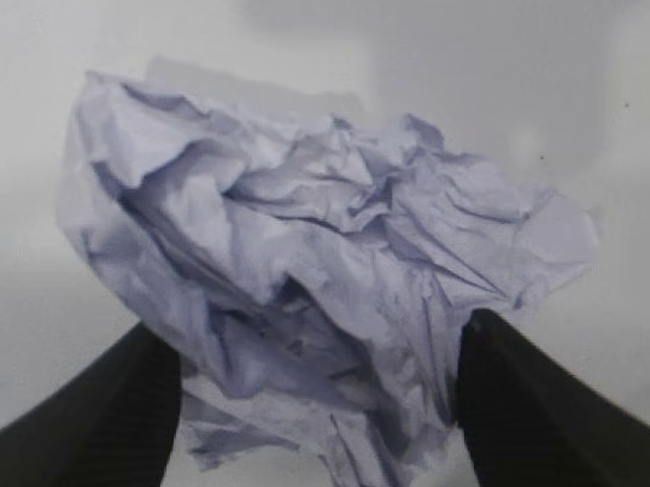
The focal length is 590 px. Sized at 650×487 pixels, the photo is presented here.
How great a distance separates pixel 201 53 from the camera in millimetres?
123

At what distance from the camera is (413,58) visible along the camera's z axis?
0.14 metres

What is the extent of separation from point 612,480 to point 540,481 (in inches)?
0.77

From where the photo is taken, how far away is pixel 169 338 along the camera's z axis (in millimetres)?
105

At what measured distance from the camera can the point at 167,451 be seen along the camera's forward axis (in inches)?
4.31

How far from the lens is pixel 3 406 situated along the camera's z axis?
0.430 feet

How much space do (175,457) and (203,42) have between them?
0.10m

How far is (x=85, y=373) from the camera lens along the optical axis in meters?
0.09

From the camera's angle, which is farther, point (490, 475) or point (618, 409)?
point (490, 475)

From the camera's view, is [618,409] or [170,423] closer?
[618,409]

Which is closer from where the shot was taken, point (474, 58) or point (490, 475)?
point (490, 475)

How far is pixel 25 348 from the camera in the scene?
12.9 cm

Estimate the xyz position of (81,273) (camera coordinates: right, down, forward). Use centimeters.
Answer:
(-5.2, 0.6, 12.8)

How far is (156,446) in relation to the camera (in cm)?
10.4

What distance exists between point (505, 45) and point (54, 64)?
3.95 inches

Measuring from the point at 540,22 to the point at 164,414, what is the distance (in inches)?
4.73

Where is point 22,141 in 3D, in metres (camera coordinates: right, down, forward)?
(-0.061, -0.021, 0.118)
